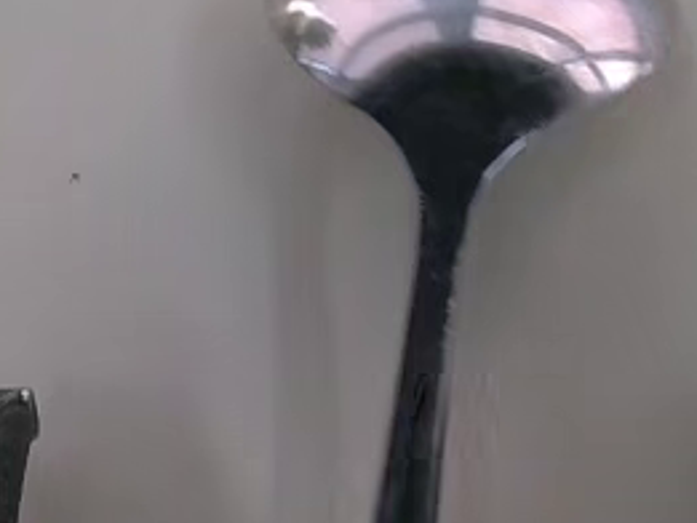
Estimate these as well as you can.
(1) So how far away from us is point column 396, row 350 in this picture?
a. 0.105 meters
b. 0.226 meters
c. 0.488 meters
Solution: a
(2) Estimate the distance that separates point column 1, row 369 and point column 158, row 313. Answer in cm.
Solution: 1.7 centimeters
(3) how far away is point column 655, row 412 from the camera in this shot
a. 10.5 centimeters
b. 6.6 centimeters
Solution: a
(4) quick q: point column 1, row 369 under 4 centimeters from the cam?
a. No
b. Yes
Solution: a
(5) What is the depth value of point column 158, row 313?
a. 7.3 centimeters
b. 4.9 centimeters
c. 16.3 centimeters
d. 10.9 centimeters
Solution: d
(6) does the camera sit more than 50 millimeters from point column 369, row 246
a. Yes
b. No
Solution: a
